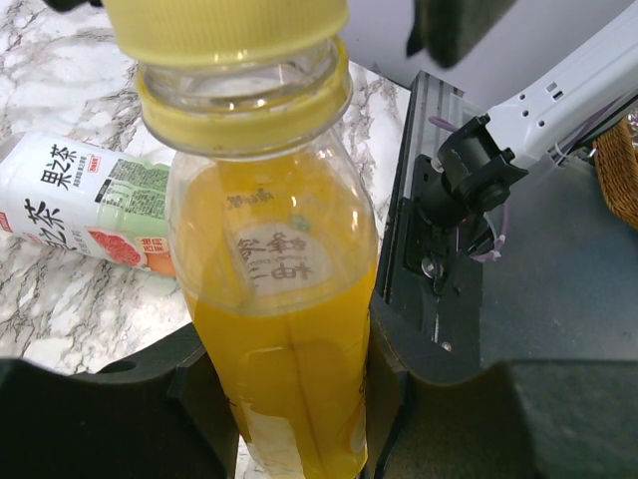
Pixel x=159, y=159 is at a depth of 43 cm.
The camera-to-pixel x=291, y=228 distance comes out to 7 cm.
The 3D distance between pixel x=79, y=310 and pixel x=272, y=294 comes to 33 cm.
